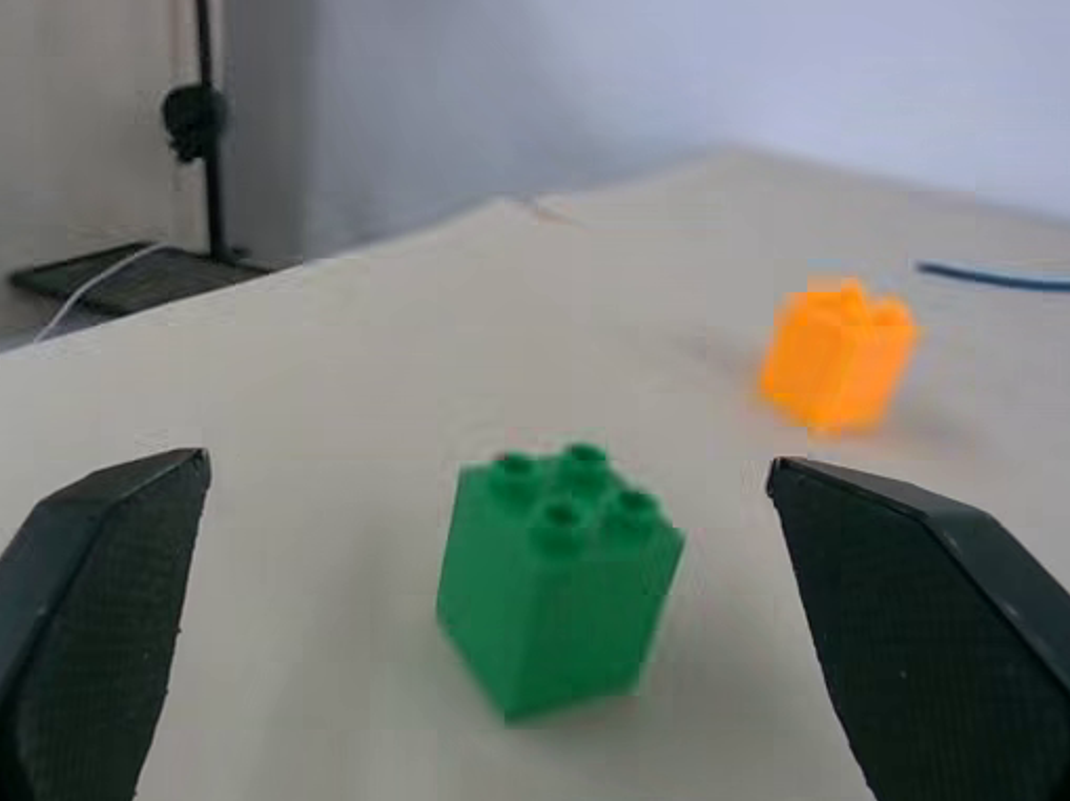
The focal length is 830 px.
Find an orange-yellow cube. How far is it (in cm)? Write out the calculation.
Location: (837, 352)
Opposite edges: (804, 424), (865, 288)
Span in pixels = √((865 - 804)² + (424 - 288)²) = 149 px
Actual span ≈ 5.0 cm
Depth = focal length × actual span / span in pixels = 830 × 5.0 / 149 = 27.9 cm
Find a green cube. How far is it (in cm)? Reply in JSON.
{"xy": [556, 581], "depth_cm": 13.4}
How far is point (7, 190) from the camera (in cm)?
78.7
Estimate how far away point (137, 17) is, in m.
0.803
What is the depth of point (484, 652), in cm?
15.1
